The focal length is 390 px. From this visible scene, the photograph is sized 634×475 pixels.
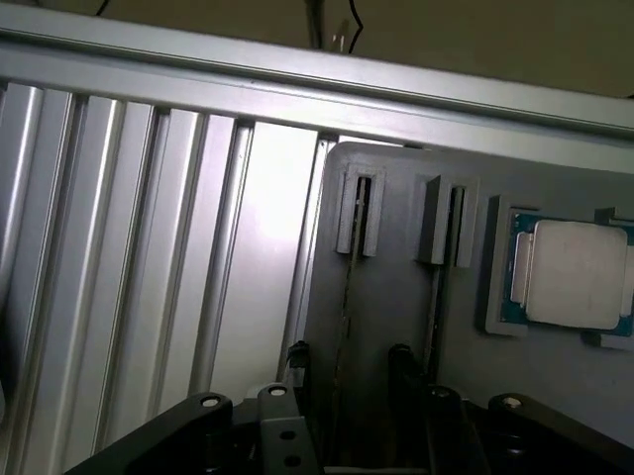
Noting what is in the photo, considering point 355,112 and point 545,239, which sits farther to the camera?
point 355,112

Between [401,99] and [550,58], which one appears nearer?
[401,99]

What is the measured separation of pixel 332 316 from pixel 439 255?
51 mm

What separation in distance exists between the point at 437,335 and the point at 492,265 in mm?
38

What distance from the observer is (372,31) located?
1.072 metres

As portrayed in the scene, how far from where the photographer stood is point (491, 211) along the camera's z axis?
16.6 centimetres

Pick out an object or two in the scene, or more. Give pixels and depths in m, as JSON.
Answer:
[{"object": "holder", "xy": [387, 297], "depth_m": 0.169}, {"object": "ram", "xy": [343, 297], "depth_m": 0.168}, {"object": "processor", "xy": [573, 273], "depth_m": 0.155}]

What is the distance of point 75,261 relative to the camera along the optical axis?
0.605 ft

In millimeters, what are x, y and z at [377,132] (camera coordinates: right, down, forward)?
(29, -51, 180)

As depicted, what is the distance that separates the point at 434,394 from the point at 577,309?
0.089 m

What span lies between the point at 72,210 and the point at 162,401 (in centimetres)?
10.1

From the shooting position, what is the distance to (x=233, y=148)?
0.186 metres

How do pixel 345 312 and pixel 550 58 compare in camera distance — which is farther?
pixel 550 58

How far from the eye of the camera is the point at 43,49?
0.188 meters

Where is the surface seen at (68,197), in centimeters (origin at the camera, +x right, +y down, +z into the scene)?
(-11.9, -2.2, 18.6)

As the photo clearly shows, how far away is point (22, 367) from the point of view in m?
0.182

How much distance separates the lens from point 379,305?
0.555 feet

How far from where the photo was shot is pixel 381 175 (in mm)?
151
